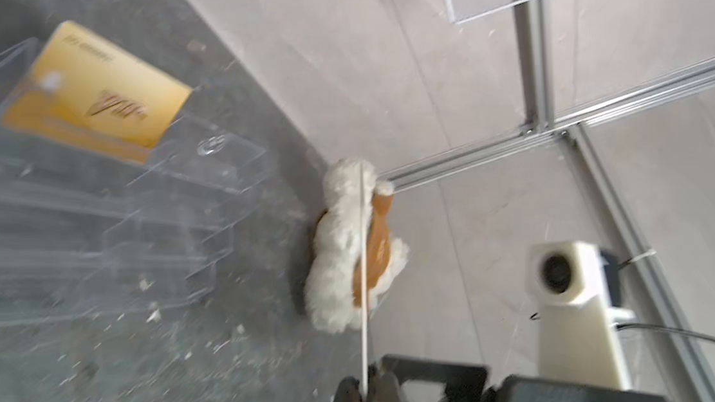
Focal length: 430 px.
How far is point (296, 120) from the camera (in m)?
0.752
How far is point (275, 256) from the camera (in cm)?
54.0
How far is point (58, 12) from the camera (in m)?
0.338
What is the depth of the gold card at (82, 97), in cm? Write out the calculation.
Real span ≈ 7.9 cm
Opposite edges: (31, 68), (158, 141)
Span in pixels = √((158 - 31)² + (141 - 68)²) = 146 px
Distance from the camera = focal length × real span / span in pixels = 430 × 7.9 / 146 = 23.3 cm
